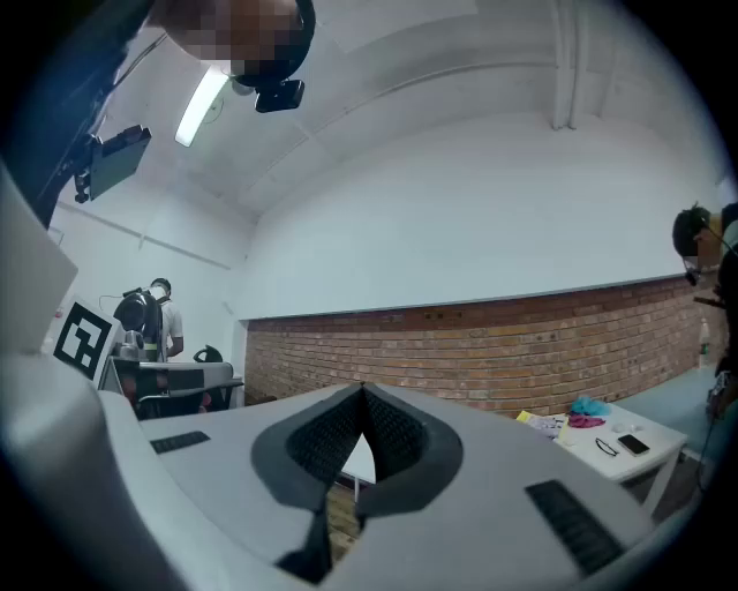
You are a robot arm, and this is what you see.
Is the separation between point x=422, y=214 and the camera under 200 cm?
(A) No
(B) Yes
(B) Yes
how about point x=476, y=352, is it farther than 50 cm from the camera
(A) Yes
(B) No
(A) Yes
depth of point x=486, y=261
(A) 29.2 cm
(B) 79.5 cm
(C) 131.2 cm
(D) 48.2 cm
(B) 79.5 cm
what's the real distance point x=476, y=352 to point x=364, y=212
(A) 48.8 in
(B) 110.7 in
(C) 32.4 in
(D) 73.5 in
(A) 48.8 in
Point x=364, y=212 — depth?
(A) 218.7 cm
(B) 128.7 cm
(B) 128.7 cm
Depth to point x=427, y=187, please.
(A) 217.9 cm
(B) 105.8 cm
(B) 105.8 cm
